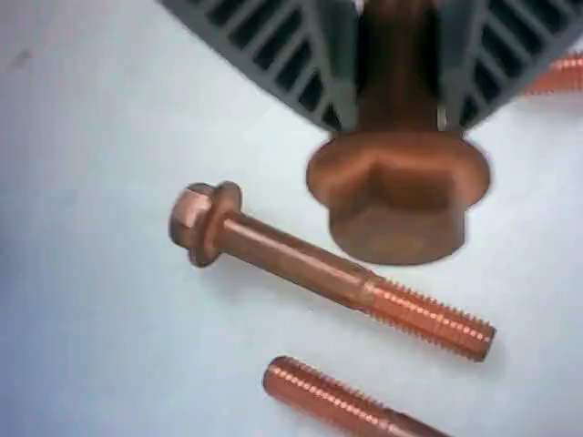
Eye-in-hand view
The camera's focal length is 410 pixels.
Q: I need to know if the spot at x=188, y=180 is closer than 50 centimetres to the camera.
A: Yep
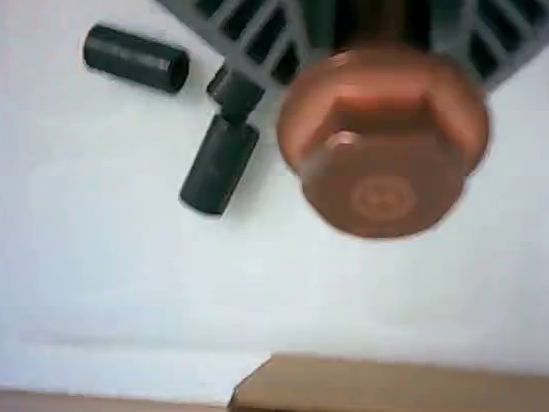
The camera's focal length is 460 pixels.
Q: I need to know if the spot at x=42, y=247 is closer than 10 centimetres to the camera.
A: Nope
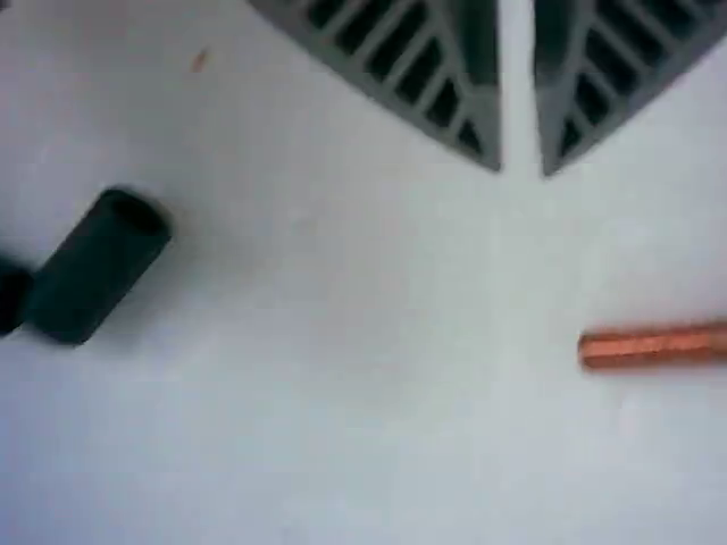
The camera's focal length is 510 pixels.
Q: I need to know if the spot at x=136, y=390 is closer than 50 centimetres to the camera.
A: Yep
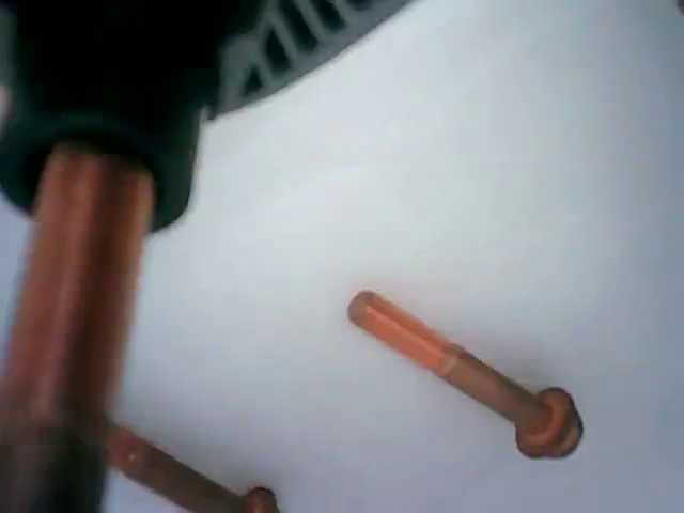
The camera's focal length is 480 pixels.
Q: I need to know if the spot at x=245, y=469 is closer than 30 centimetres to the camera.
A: Yep
